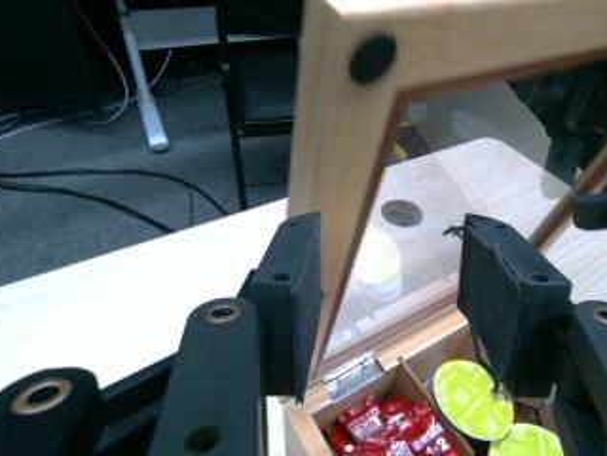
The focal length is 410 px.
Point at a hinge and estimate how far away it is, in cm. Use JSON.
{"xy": [359, 373], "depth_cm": 26.3}
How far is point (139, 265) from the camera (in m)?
0.400
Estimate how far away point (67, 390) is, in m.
0.055
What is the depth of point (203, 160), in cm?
160.4
